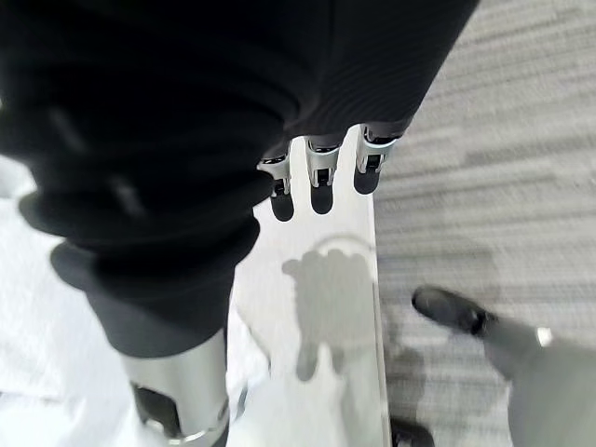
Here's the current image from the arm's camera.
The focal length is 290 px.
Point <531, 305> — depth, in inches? 21 inches
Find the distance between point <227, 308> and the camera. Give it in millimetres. 74 millimetres
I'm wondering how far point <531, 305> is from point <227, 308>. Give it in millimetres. 665 millimetres
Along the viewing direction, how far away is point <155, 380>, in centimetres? 6 centimetres
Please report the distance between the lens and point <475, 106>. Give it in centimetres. 61 centimetres
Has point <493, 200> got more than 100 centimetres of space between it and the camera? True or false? false
